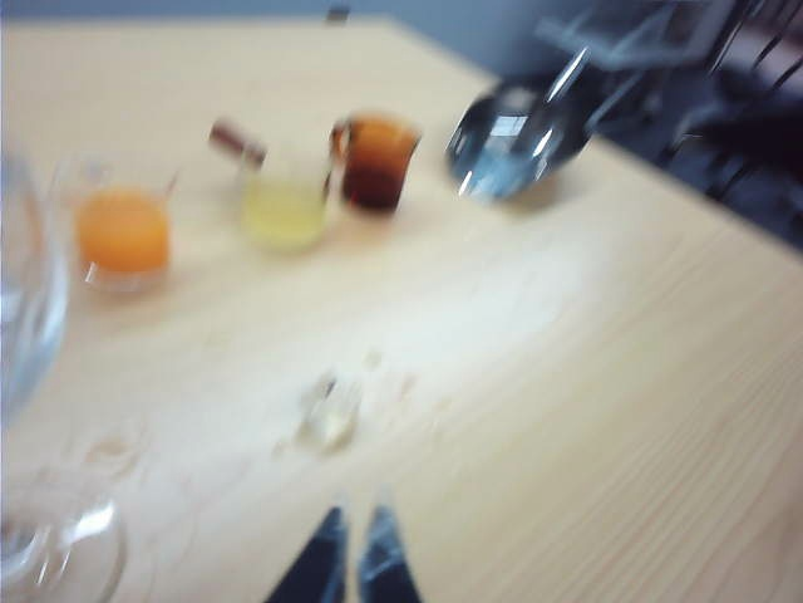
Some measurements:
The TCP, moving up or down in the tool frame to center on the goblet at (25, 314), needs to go 1.7 cm up.
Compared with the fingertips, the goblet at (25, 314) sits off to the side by 7.5 cm to the left.
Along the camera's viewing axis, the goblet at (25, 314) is 12.4 cm out.
